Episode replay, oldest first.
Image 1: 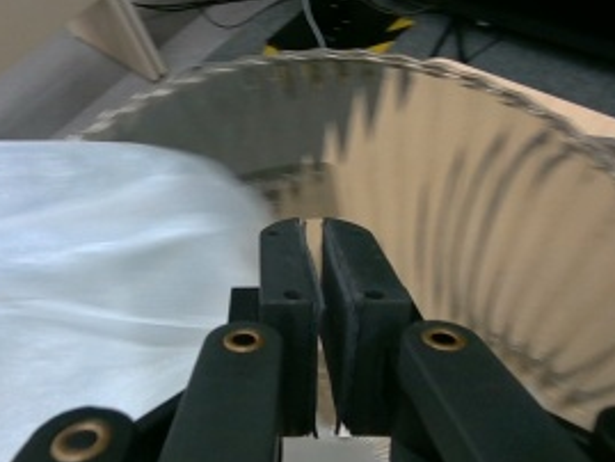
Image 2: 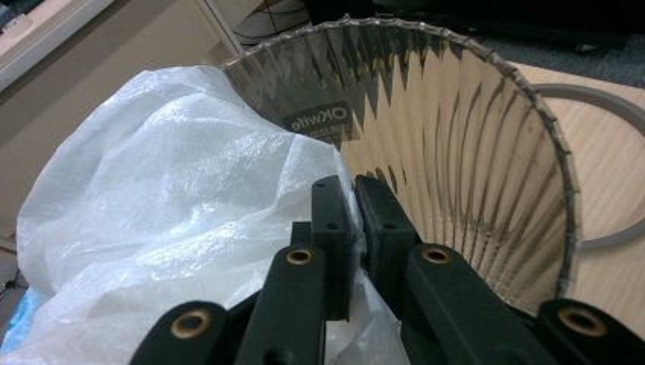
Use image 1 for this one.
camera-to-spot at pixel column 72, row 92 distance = 1.71 metres
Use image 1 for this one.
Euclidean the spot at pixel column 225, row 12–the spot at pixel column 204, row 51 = 0.21 metres
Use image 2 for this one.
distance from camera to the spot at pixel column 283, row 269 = 0.07 metres
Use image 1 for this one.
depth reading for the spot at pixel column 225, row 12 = 1.76 metres
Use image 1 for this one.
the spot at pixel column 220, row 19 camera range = 1.75 metres
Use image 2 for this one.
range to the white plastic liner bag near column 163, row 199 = 0.14 metres
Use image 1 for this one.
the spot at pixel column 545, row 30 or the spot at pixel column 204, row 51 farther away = the spot at pixel column 204, row 51
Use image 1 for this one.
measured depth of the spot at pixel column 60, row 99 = 1.70 metres
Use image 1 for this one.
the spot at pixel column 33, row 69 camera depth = 1.84 metres
